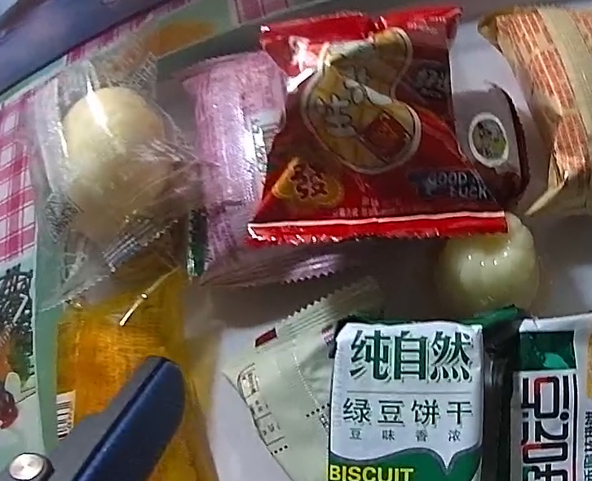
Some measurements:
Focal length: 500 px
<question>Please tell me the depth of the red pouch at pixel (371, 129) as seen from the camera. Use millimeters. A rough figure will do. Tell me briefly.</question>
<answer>It's about 134 mm away.</answer>
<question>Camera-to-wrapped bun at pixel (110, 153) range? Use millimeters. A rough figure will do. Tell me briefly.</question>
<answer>The wrapped bun at pixel (110, 153) sits about 162 mm away.</answer>
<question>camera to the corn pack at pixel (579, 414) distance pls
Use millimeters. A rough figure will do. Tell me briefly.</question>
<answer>122 mm.</answer>
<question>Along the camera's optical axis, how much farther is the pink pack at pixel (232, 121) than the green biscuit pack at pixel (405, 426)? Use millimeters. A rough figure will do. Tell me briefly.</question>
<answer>The pink pack at pixel (232, 121) is 56 mm farther back.</answer>
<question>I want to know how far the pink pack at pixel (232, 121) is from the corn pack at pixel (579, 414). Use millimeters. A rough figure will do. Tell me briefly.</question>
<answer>approx 152 mm</answer>
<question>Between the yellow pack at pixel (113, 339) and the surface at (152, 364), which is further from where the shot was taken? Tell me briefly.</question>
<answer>The yellow pack at pixel (113, 339), it's more distant.</answer>
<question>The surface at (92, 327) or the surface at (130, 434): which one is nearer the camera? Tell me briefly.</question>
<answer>The surface at (130, 434) is closer.</answer>
